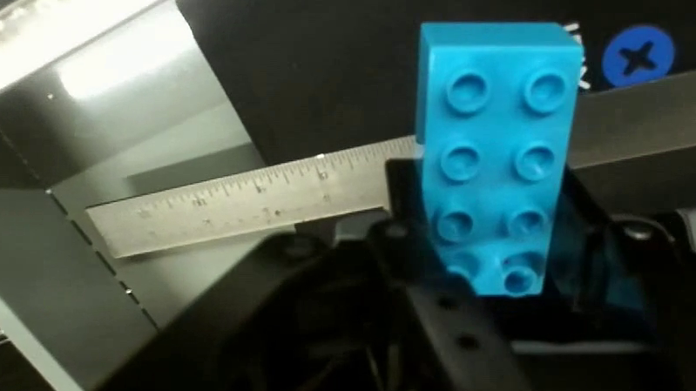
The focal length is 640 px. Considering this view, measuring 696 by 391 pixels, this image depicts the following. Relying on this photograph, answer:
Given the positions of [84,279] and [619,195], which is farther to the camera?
[84,279]

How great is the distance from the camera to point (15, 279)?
0.274 meters

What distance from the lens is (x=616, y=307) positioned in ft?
0.401

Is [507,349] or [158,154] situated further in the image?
[158,154]

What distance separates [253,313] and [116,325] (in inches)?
9.41

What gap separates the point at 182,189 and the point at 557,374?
19.1 centimetres

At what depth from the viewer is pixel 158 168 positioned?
278 mm

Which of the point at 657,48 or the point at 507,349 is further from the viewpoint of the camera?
the point at 657,48

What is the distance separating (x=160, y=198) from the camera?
10.21 inches

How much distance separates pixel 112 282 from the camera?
1.051ft

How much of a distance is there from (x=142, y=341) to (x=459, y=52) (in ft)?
0.822

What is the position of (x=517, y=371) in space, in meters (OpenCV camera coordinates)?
(0.021, 0.022, 0.079)

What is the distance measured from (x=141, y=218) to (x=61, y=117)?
5.5cm

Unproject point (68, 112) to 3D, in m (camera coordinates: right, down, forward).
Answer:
(-0.117, -0.035, 0.271)

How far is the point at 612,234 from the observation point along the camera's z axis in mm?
127

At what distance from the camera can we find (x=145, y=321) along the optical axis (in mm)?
332

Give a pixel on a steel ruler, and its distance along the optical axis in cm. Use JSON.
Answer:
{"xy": [260, 198], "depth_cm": 24.7}

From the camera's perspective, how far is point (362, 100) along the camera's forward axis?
0.229m
